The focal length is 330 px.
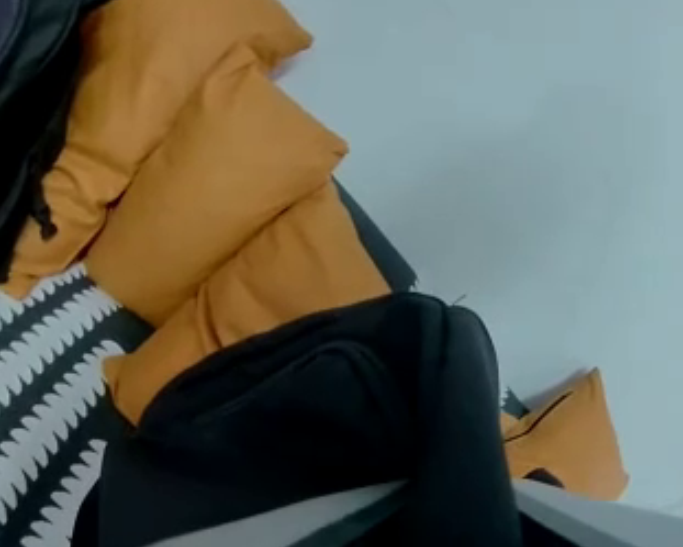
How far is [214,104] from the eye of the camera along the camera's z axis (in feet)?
1.46

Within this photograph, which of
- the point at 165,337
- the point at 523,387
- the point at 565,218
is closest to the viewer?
the point at 165,337

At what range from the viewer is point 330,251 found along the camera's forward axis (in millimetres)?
479

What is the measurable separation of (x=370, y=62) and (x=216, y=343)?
0.50 meters

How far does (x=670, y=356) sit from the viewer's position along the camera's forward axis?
558 millimetres

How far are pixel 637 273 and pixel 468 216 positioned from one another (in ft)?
1.36

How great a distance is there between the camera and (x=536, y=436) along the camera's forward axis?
1.886 feet

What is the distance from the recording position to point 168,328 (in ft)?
1.53

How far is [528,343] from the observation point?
2.093ft

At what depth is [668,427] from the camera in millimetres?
613

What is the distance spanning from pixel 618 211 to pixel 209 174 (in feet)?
2.35

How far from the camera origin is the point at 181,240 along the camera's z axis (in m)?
0.47

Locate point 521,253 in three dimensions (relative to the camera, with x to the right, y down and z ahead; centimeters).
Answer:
(34.7, -4.7, 58.6)

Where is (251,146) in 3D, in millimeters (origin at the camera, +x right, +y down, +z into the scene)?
(-124, -168, 456)

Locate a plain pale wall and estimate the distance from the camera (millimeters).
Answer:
[633, 49], 415 millimeters

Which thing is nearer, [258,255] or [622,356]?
[258,255]

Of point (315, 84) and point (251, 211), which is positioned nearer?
point (251, 211)

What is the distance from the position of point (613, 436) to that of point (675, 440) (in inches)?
17.40
